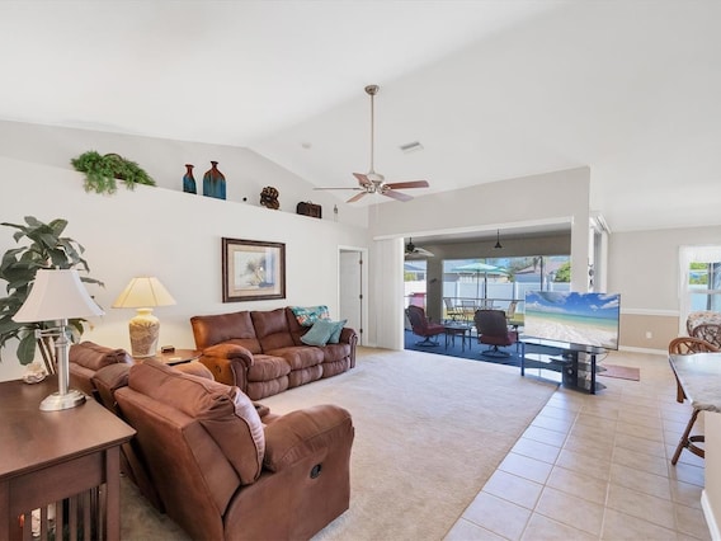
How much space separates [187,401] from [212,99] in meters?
3.07

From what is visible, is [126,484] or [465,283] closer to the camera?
[126,484]

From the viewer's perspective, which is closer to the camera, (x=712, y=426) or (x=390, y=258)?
(x=712, y=426)

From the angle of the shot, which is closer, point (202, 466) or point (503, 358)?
point (202, 466)

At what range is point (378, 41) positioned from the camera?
2735 mm

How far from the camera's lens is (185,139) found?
4.39 m

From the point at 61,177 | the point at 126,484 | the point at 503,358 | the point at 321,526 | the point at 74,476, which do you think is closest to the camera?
the point at 74,476

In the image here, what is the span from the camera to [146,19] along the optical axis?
7.05 feet

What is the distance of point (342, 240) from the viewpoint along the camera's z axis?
6374mm

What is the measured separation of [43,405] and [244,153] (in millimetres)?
4296

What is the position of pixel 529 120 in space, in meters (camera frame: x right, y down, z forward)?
(1.86, -1.65, 3.74)

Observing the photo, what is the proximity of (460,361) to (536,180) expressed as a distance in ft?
9.72

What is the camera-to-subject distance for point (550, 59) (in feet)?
9.51

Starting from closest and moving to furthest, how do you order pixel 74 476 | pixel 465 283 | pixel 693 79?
pixel 74 476 → pixel 693 79 → pixel 465 283

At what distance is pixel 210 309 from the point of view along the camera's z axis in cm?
452

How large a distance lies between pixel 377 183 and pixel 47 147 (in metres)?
3.34

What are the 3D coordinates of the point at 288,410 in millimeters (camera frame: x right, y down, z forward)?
(-731, 1428, 3502)

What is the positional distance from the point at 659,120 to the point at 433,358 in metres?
4.19

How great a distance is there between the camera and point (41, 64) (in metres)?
2.41

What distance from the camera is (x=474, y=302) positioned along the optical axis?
9430mm

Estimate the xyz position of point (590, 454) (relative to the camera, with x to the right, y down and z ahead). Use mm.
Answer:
(1798, 1430, 2663)

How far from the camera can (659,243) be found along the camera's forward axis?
6.10m

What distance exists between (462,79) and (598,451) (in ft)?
11.5
